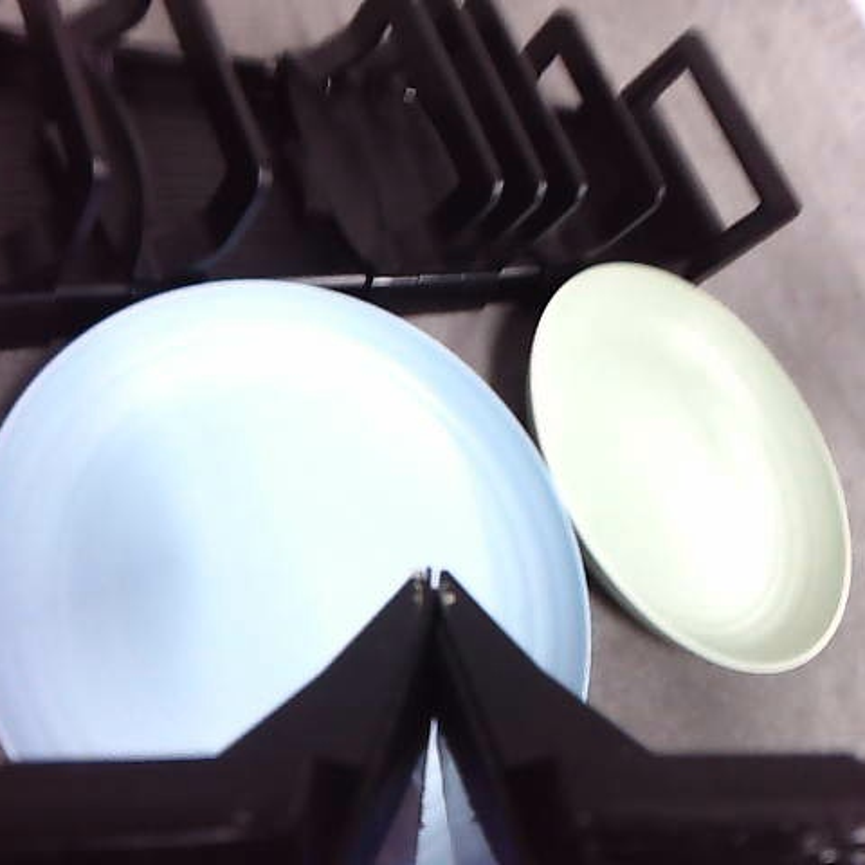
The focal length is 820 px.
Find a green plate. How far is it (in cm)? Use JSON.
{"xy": [689, 460], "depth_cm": 40.8}
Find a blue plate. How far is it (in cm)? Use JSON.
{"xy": [258, 523], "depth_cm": 27.3}
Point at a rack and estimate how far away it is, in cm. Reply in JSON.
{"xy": [312, 163], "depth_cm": 33.1}
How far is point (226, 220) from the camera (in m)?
0.26
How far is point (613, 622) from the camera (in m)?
0.34
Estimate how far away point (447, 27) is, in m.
0.33
